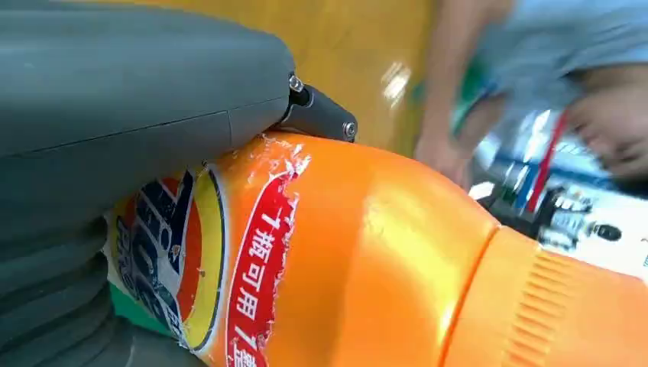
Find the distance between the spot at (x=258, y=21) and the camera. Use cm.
31.1 cm or so.
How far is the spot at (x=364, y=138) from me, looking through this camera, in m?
It's 0.522 m away.
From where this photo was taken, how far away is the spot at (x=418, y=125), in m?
It's roughly 0.665 m from the lens.
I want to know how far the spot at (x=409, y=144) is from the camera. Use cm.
Maybe 66.0 cm.
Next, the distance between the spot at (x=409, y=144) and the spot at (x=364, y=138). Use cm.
roughly 17.3 cm
